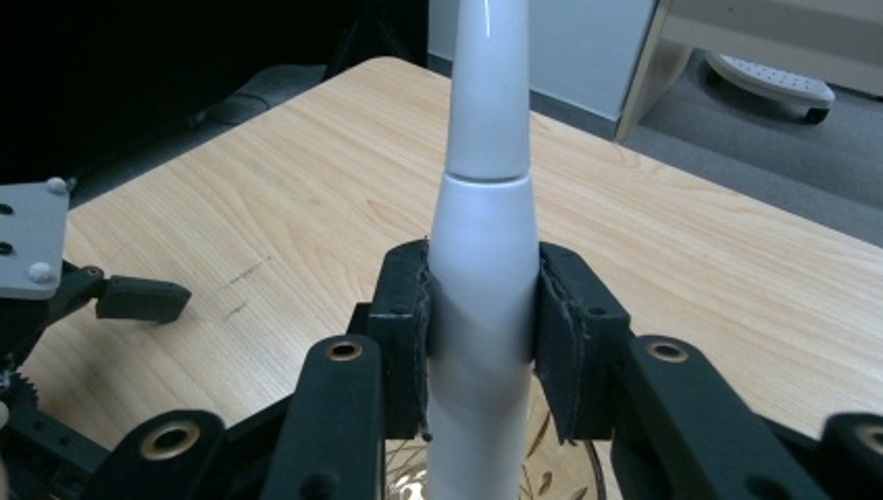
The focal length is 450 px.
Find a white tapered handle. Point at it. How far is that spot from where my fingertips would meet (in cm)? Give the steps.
Where the fingertips would meet: pixel (476, 276), depth ~ 11.2 cm
White tapered handle: pixel (486, 209), depth ~ 8.0 cm
Ahead = object depth - fingertip depth = 8.0 - 11.2 = -3.2 cm
Right of the fingertips ~ -0.1 cm
Down from the fingertips ~ -1.4 cm
Straight-line distance = sqrt(ahead**2 + right**2 + down**2) = sqrt((-3.2)**2 + (-0.1)**2 + (-1.4)**2) = 3.5 cm
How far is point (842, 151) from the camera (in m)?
1.307
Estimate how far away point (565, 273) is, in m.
0.086
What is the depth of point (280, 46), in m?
1.471
